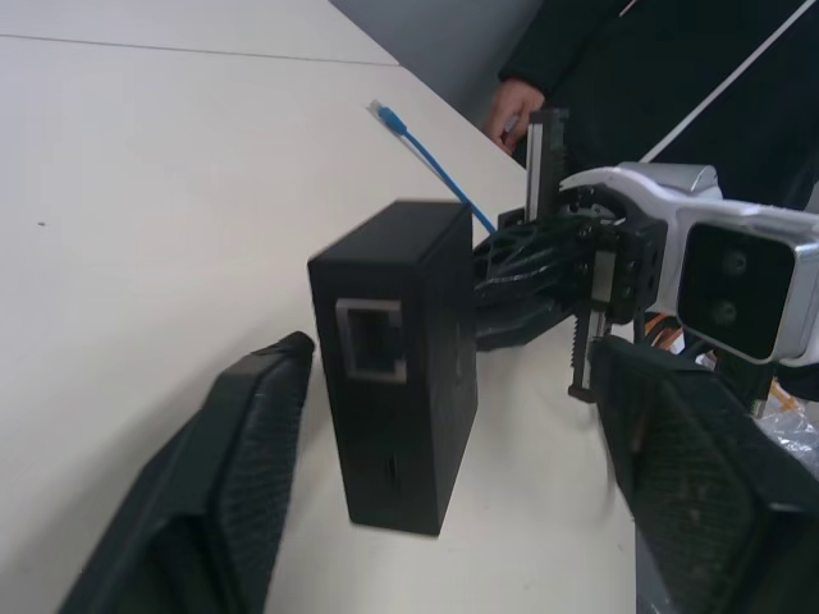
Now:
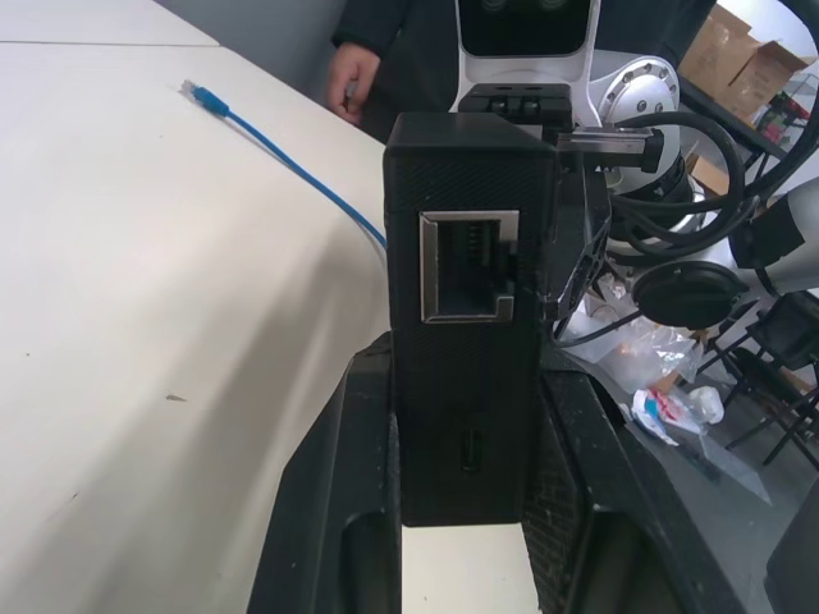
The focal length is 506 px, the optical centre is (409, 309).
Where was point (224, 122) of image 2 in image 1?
[400, 140]
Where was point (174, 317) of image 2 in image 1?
hidden
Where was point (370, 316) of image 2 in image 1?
hidden
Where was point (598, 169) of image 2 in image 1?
moved
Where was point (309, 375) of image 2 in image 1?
hidden
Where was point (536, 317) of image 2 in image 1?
on the gripper
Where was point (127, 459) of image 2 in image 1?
hidden
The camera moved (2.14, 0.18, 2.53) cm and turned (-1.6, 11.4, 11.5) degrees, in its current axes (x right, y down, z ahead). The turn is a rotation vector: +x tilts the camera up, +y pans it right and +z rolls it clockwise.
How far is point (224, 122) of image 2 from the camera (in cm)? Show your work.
Match in image 1: (400, 140)
Lens distortion: small
With the camera's turn undone = (400, 140) rotated by (1.6, -11.4, -11.5) degrees = (261, 134)
Parallax in x = 261 − 224 = 37 px
Pixels from centre = 261 − 409 = -148 px
Depth = (focal length × move right − pixels from centre × move ahead) / parallax = (506 × 2.14 − (-148) × 2.53) / 37 = (1082.84 − (-374.44)) / 37 = 1457.28 / 37 = 39.4 cm
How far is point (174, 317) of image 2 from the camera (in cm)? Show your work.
Match in image 1: hidden, so can't triangulate
Estimated depth ≈ 20.5 cm
